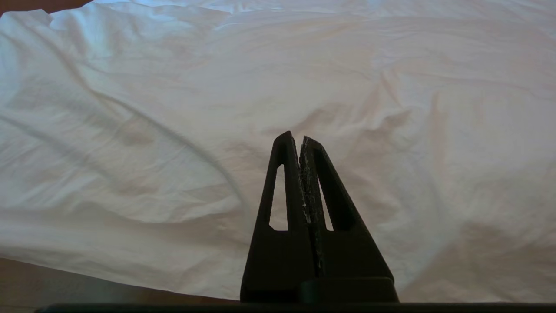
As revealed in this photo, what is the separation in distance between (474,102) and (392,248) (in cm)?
22.5

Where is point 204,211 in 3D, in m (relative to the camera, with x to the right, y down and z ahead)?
(-0.098, 0.073, 0.378)

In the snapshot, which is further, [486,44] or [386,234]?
[486,44]

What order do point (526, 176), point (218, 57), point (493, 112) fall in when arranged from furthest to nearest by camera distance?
point (218, 57)
point (493, 112)
point (526, 176)

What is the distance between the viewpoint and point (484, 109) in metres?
0.37

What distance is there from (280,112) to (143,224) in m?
0.24

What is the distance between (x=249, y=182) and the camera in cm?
35.7

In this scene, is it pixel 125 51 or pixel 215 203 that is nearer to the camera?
pixel 215 203

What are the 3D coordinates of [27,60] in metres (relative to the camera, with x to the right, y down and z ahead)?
(-0.401, -0.156, 0.449)

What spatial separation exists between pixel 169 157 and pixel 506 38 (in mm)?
591

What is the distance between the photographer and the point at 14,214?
1.245ft

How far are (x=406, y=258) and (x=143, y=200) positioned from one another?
1.200 feet

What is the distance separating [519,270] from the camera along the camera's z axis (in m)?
0.37

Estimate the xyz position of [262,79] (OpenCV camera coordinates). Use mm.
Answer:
(-23, -112, 405)

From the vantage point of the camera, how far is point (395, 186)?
36.0 cm

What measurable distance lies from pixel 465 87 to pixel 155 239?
47.1cm

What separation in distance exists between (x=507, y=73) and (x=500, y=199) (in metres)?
0.21

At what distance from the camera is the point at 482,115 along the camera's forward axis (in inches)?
14.28

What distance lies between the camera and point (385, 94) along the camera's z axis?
0.38 m

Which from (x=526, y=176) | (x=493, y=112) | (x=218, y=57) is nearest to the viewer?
(x=526, y=176)

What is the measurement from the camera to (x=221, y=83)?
0.41 meters

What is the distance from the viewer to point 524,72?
1.351 ft

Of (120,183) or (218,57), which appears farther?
(218,57)
